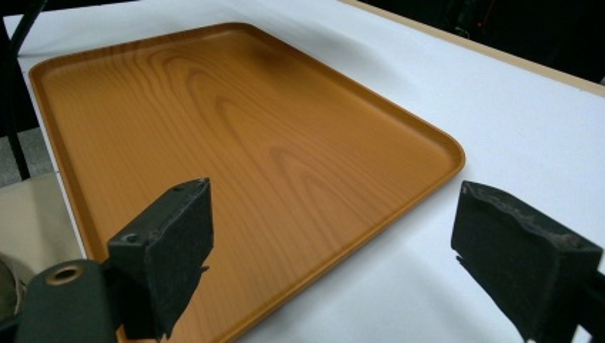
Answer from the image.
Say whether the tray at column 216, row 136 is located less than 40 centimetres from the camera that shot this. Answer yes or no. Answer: Yes
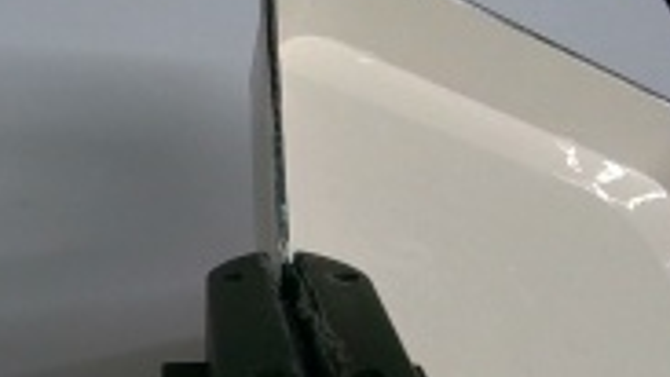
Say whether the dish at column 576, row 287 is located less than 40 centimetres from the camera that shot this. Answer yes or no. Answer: Yes
